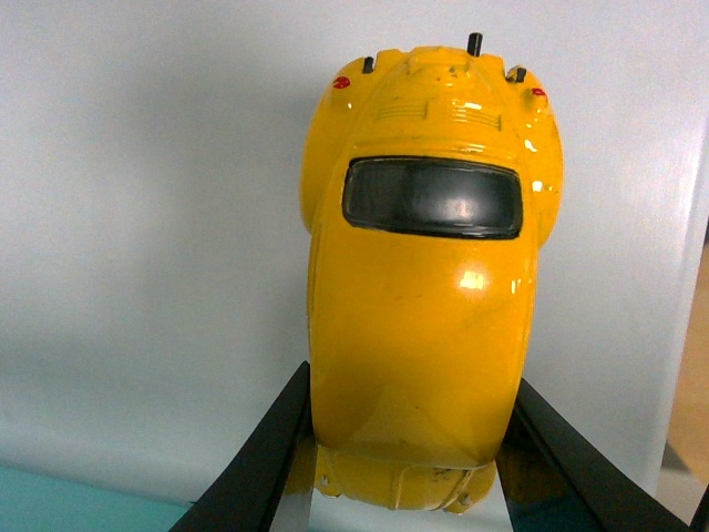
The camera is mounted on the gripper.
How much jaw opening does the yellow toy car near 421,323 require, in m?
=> 0.038 m
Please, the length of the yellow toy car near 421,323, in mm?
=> 89 mm
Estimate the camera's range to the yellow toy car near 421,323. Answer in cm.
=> 6.8 cm
